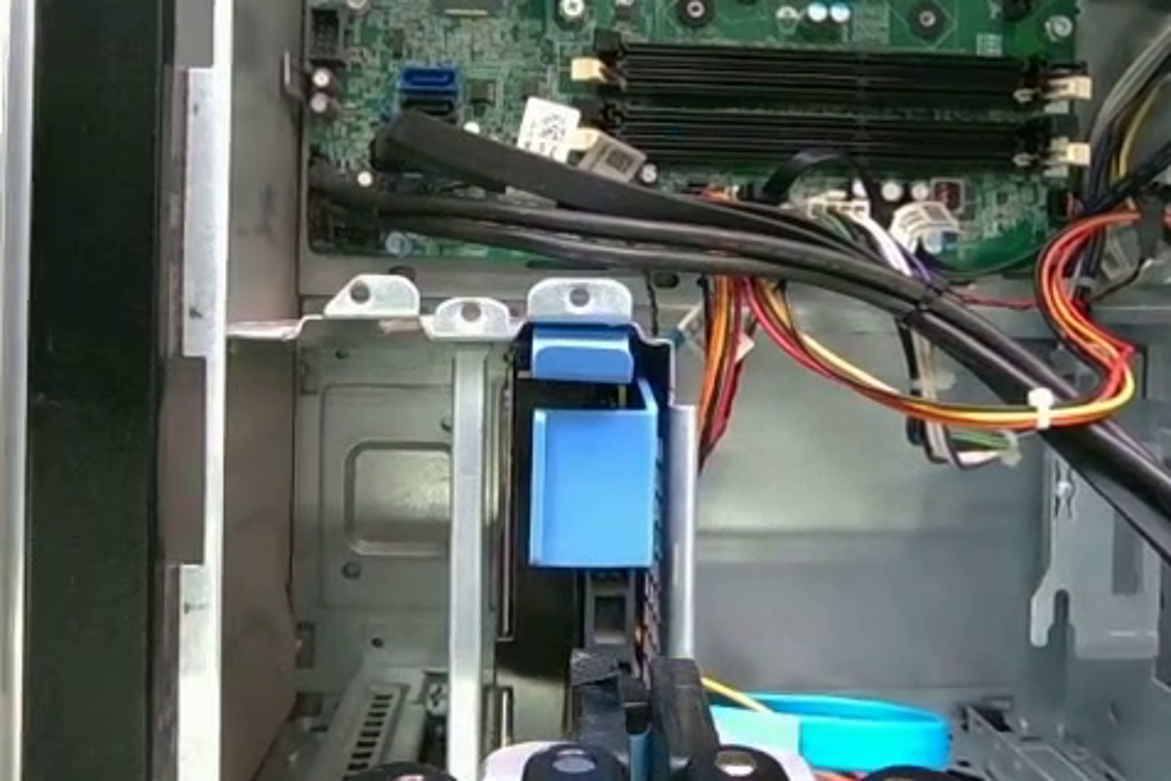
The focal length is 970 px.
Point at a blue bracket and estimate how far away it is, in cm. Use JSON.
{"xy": [595, 458], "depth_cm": 16.3}
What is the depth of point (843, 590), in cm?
32.6
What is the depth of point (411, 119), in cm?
24.3
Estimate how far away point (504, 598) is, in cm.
16.8
